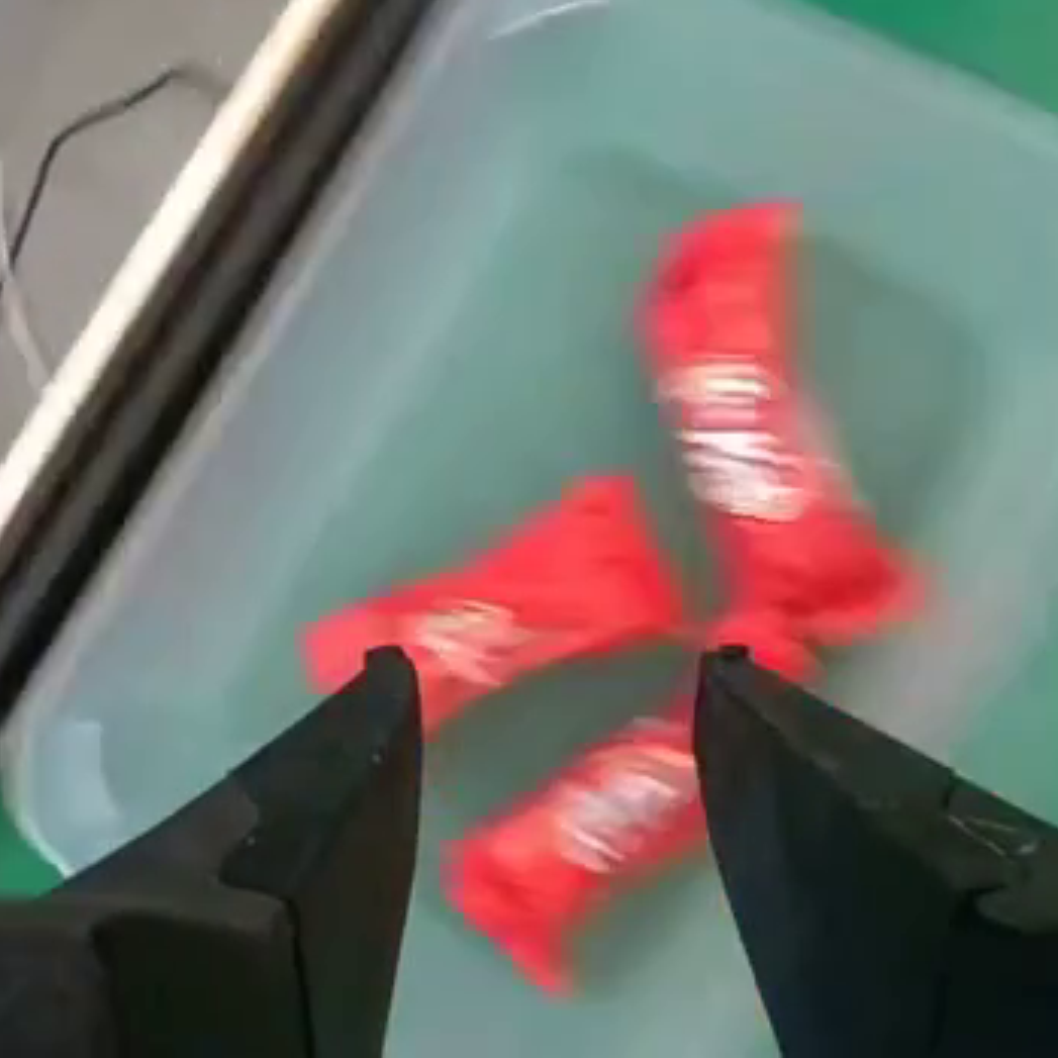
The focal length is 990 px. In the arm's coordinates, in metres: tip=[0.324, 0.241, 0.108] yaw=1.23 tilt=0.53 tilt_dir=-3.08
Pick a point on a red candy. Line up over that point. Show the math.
Red candy: at (568, 592)
Going straight down, the gripper lands at: (633, 675)
Error right in the picture ≈ -0.011 m
Error up in the picture ≈ 0.016 m
Picture right, in the arm's axes = (cos(yaw), sin(yaw)) = (cos(1.23), sin(1.23)) = (0.334, 0.942)
Picture up, in the arm's axes = (-sin(yaw), cos(yaw)) = (-0.942, 0.334)
Move = error right × picture right + error up × picture up = -0.011 × (0.334, 0.942) + 0.016 × (-0.942, 0.334) = (-0.019, -0.005) m
Goal = tip + move = (0.324, 0.241) + (-0.019, -0.005) = (0.305, 0.236) m
Distance to move = √((-0.019)² + (-0.005)²) = 0.01965 m
Lined up to begin with (within 0.02 m)? 0.01965 < 0.02, so yes
